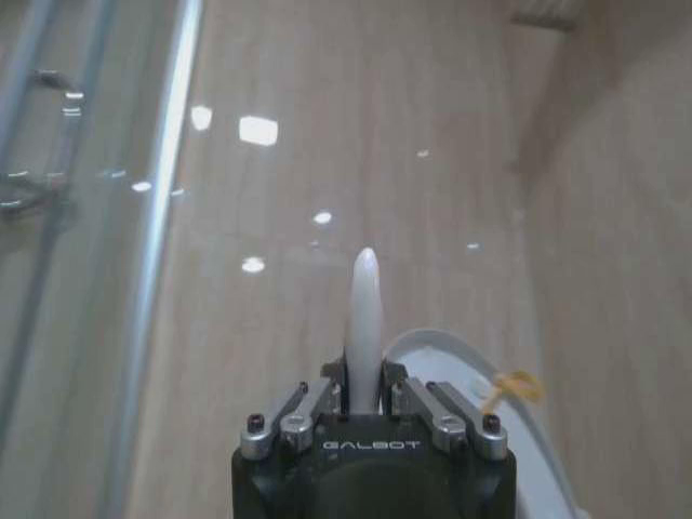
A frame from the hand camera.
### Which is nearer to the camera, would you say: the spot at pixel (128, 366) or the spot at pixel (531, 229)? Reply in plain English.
I'd say the spot at pixel (128, 366).

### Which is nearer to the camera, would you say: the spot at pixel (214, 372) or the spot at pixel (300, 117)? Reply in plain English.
I'd say the spot at pixel (214, 372).

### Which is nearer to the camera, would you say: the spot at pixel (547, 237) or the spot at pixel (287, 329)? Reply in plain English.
I'd say the spot at pixel (287, 329).

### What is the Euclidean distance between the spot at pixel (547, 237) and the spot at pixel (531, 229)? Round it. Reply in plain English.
That's roughly 7cm.

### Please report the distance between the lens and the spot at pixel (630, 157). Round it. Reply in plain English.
Roughly 82cm from the viewpoint.

